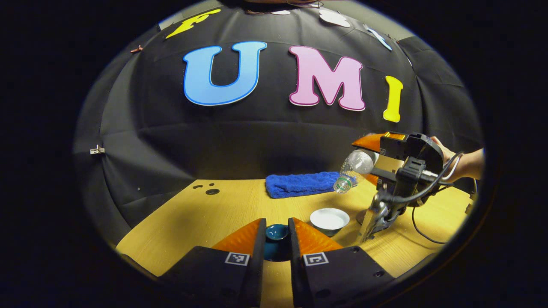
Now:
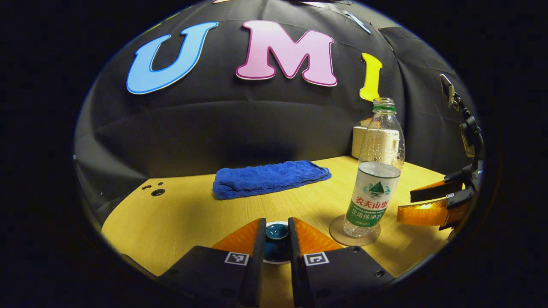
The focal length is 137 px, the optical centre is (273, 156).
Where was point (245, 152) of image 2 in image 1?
[291, 162]
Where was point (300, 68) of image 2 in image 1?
[337, 95]
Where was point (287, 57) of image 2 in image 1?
[327, 85]
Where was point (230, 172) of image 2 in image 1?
[279, 178]
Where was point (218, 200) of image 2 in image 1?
[273, 199]
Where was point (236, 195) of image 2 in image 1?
[287, 195]
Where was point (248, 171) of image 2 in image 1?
[293, 178]
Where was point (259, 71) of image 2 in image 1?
[307, 98]
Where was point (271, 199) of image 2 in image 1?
[314, 199]
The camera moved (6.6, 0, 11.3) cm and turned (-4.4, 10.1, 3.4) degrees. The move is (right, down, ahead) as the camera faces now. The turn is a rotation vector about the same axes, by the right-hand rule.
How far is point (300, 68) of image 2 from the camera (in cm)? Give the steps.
In image 1: (337, 95)
Lens distortion: too large to triangulate
Estimated depth ≈ 33.5 cm
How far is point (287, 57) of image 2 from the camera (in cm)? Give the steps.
In image 1: (327, 85)
Lens distortion: too large to triangulate
Estimated depth ≈ 30.6 cm
